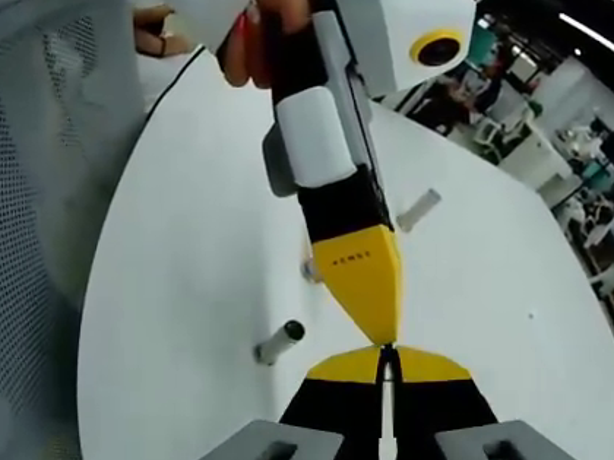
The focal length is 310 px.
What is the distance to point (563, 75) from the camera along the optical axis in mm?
3736

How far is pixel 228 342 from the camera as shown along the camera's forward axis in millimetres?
215

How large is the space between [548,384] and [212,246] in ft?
1.621

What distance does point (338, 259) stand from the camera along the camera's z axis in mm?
103

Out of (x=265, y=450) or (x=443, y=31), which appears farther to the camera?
(x=443, y=31)

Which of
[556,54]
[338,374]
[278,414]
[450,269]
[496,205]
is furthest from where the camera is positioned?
[556,54]

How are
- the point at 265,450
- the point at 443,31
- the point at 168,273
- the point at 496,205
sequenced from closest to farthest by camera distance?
the point at 265,450 → the point at 443,31 → the point at 168,273 → the point at 496,205

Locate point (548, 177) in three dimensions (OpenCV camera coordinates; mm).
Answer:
(2719, -582, 2713)

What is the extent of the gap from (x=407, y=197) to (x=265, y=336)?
12.11 inches

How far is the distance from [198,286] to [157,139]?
16.6 cm

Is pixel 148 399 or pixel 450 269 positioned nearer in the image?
pixel 148 399

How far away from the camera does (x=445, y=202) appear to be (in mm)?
491

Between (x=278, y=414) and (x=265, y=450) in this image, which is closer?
(x=265, y=450)

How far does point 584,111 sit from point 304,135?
631.5 cm

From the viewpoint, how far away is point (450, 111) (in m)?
2.104

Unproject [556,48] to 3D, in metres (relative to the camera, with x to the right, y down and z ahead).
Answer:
(4.523, -3.474, 3.681)

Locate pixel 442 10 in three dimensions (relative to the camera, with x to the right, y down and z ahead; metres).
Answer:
(0.054, -0.096, 0.100)

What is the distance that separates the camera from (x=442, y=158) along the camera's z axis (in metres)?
0.604

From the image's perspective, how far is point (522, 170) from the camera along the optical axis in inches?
107.27

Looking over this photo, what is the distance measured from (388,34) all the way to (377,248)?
91mm

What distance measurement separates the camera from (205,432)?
16.6 cm

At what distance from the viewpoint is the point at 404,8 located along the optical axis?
9.8 cm

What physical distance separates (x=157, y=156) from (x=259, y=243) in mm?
136
